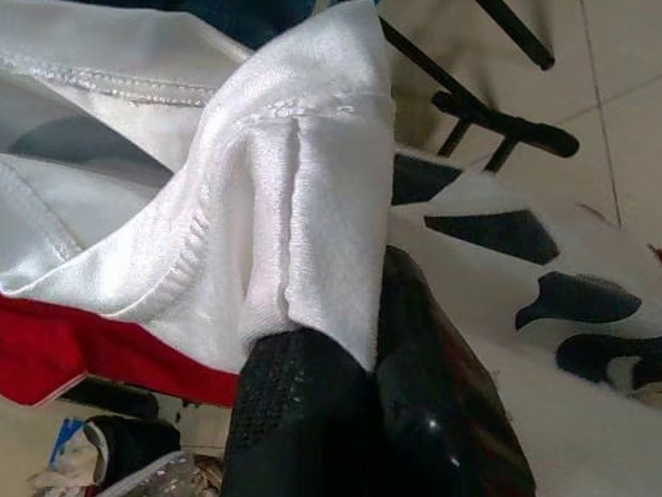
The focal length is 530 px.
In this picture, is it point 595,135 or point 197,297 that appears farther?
point 595,135

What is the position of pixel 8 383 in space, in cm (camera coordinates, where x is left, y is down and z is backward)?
(44.8, 18.7, -70.0)

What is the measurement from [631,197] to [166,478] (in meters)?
0.957

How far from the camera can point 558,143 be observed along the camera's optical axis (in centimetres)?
85.2

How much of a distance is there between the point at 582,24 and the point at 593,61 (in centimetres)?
8.7

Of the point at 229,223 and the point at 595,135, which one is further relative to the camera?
the point at 595,135

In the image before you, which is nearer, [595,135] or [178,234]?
[178,234]

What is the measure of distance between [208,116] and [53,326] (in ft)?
2.469

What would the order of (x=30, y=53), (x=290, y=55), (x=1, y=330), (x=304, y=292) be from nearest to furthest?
(x=304, y=292), (x=290, y=55), (x=30, y=53), (x=1, y=330)

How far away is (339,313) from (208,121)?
0.049 metres

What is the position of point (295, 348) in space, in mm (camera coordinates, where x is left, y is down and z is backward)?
(4, 11, -59)

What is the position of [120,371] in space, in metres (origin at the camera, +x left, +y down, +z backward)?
(0.323, 0.188, -0.782)

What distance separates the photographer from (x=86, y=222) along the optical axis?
0.434 feet

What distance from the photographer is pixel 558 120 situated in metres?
0.882

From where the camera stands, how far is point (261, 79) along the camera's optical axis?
0.283 feet

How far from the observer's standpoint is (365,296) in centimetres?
6.2

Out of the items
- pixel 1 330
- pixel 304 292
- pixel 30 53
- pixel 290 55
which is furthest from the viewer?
pixel 1 330

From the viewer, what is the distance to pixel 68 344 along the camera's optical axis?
2.395 ft

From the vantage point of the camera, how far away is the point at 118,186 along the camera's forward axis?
0.441 feet

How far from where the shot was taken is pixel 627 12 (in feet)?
2.841

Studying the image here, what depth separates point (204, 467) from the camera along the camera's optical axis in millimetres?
1033

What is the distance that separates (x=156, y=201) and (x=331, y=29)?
0.162 ft
